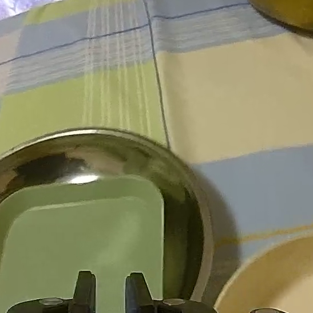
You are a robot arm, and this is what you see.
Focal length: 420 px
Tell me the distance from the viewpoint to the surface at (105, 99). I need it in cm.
Roughly 41.1 centimeters from the viewpoint.

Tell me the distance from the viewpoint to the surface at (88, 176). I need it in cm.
It's 32.9 centimeters away.

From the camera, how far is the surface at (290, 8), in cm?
Roughly 37.8 centimeters.

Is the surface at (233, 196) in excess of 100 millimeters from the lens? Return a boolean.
True

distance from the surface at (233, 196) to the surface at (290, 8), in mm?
It's about 200 millimeters.

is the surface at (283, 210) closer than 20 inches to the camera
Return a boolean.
True

